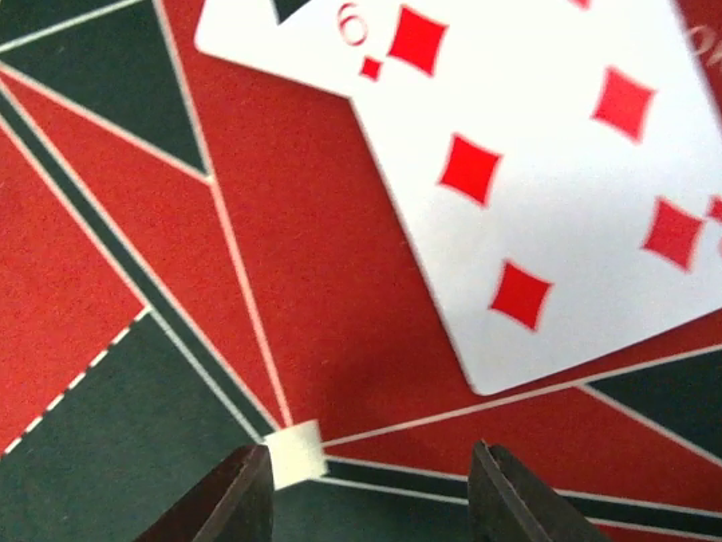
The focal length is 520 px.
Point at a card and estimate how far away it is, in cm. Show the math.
Position in the image: (535, 109)
Endpoints: (393, 201), (703, 81)
Size in the image = √((703 - 393)² + (201 - 81)²) = 332 px
Real size ≈ 6.1 cm
Distance from the camera = focal length · real size / size in the image = 520 · 6.1 / 332 = 9.6 cm
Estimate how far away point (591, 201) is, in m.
0.10
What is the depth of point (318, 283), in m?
0.11
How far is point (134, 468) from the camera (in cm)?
11.7
